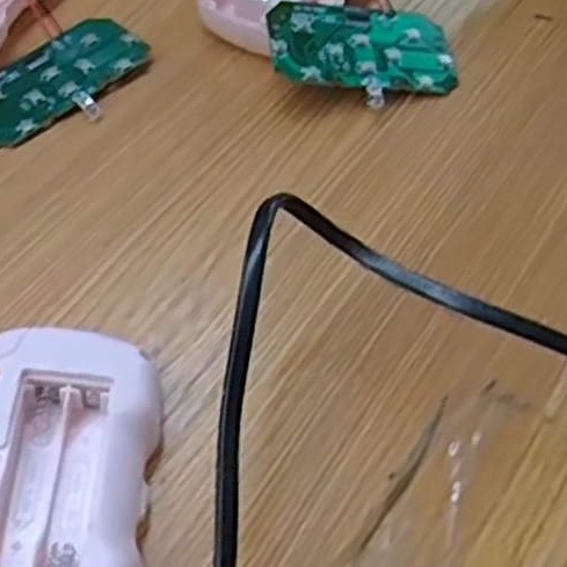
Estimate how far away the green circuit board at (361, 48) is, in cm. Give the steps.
Endpoints: (269, 47), (455, 65)
Physical size ≈ 7.1 cm
Apparent size = √((455 - 269)² + (65 - 47)²) = 187 px
Focal length ≈ 860 px
Distance from the camera = focal length × physical size / apparent size = 860 × 7.1 / 187 = 32.7 cm
